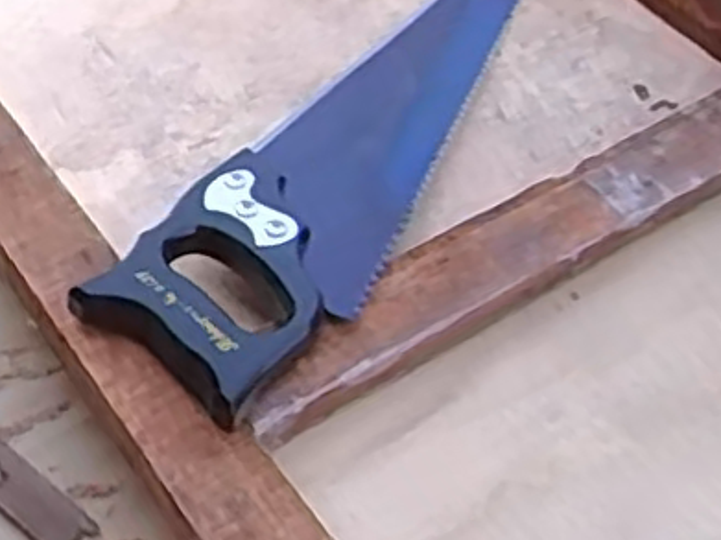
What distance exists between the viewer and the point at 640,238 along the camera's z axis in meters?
0.757

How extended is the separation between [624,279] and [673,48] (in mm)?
255

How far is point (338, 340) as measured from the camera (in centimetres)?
61.5

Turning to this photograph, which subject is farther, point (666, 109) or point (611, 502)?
point (666, 109)

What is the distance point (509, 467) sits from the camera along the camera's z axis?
0.619 m

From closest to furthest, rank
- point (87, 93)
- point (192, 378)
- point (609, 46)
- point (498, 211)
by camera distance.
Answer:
1. point (192, 378)
2. point (498, 211)
3. point (87, 93)
4. point (609, 46)

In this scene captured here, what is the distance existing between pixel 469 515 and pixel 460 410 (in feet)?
0.211

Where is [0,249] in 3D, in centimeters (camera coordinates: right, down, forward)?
(-21.6, -1.2, 63.5)

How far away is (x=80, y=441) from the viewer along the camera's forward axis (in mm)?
659

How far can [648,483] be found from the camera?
628 mm

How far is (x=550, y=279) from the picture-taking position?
0.681 m

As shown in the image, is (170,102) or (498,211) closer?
(498,211)

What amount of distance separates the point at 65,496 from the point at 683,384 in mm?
375

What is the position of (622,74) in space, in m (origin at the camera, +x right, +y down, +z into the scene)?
(0.196, -0.147, 0.857)

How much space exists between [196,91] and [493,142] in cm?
21.7

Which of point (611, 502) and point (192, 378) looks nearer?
point (192, 378)

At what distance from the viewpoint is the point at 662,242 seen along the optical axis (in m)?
0.748

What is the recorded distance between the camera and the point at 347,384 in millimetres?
605

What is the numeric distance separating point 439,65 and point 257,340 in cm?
35.5

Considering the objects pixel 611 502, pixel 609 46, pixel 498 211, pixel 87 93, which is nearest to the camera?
pixel 611 502

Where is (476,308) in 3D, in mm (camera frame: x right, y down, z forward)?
(67, 23, 649)

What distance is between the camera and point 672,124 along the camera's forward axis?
77.9 centimetres

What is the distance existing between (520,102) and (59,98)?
1.109 feet
